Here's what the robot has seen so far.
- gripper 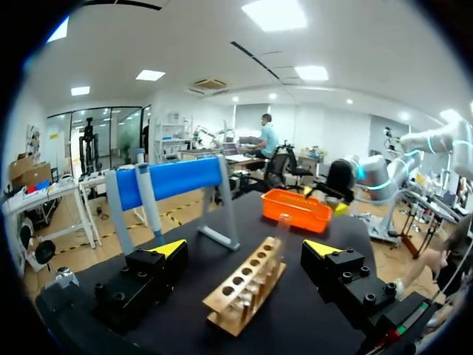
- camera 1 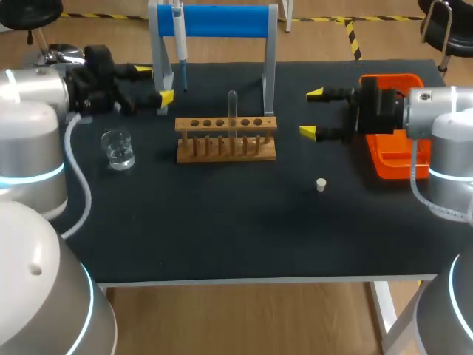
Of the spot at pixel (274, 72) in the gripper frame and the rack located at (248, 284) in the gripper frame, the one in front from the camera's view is the rack located at (248, 284) in the gripper frame.
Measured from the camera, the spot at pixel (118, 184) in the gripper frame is 0.202 m away.
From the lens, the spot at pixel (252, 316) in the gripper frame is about 0.230 m away.
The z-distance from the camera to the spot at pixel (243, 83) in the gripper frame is 3.541 m.
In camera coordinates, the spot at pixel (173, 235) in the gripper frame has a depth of 0.486 m.
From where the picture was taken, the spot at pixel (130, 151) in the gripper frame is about 4.427 m away.
